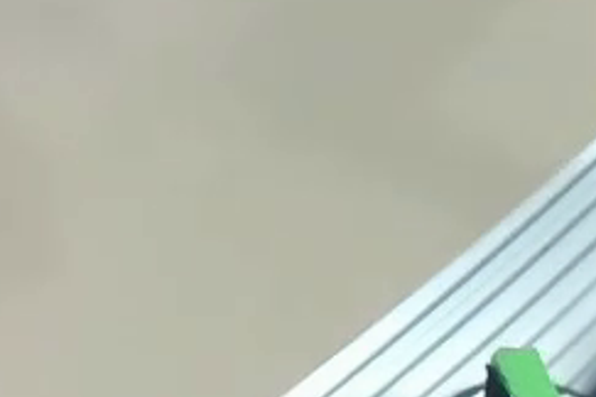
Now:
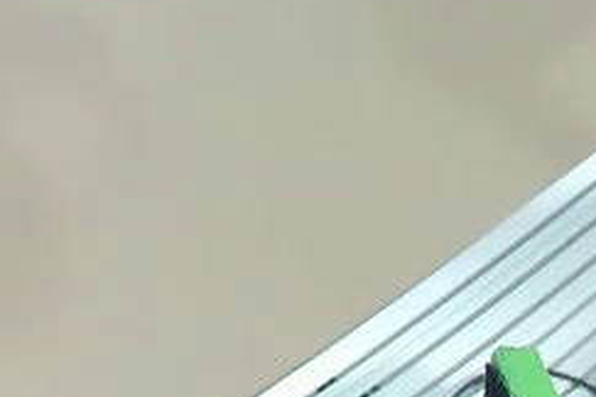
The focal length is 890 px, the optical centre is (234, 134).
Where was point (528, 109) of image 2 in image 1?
[491, 127]
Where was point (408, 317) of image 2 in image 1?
[383, 339]
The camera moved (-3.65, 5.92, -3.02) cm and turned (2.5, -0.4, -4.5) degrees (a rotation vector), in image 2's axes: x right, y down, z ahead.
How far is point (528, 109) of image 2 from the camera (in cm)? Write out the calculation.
Match in image 1: (491, 127)
Lens distortion: too large to triangulate
Depth: about 69.2 cm
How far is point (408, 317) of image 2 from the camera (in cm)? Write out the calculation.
Match in image 1: (383, 339)
Lens distortion: small
Without the rotation = (383, 339) rotated by (-2.5, 0.4, 4.5) degrees = (373, 392)
Parallax in y = 392 - 317 = 75 px
Pixels from centre = 392 - 134 = 258 px
Depth = (focal length * move down - pixels from centre * move ahead) / parallax = (890 * 5.92 - 258 * (-3.02)) / 75 = (5268.8 - (-779.16)) / 75 = 6047.96 / 75 = 80.6 cm
